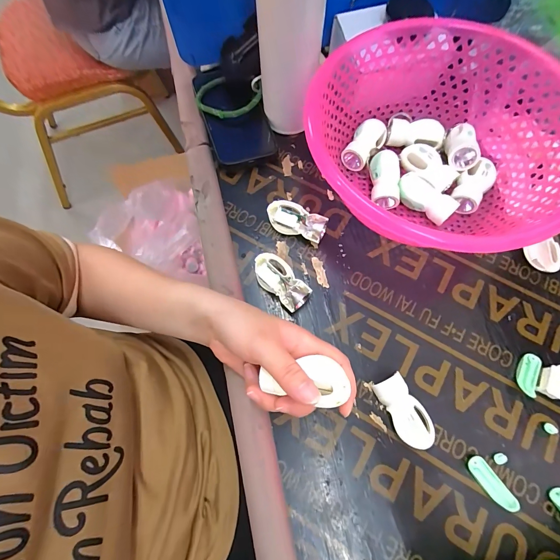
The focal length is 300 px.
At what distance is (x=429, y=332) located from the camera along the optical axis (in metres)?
0.307

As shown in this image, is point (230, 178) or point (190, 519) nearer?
point (190, 519)

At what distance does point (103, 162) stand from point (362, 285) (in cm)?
110.2

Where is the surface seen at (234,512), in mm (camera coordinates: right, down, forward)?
(-45, 232, 301)

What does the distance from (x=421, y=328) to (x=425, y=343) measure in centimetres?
1.5

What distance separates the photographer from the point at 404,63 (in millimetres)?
343

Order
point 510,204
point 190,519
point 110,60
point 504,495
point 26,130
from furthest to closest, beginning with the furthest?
point 26,130
point 110,60
point 510,204
point 190,519
point 504,495

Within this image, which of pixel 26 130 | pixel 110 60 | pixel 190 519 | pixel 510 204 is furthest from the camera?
pixel 26 130

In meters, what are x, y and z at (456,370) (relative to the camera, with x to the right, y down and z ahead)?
(0.171, 0.088, 0.292)

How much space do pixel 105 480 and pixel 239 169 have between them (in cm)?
32.5

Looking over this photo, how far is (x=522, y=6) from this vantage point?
1.021 ft

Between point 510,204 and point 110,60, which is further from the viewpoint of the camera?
point 110,60

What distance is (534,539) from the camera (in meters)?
0.249

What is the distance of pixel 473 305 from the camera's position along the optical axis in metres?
0.316

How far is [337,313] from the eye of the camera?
31.4 cm

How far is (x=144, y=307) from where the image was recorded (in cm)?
29.9

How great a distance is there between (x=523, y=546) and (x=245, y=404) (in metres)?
0.254

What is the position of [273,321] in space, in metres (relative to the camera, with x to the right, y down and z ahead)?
(-0.005, 0.033, 0.242)

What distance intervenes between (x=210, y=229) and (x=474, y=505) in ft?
1.173

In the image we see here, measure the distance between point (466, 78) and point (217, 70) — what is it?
302mm

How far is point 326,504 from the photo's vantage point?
0.853 ft

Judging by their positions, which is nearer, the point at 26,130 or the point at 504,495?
the point at 504,495

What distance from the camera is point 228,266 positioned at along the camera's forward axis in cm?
32.8
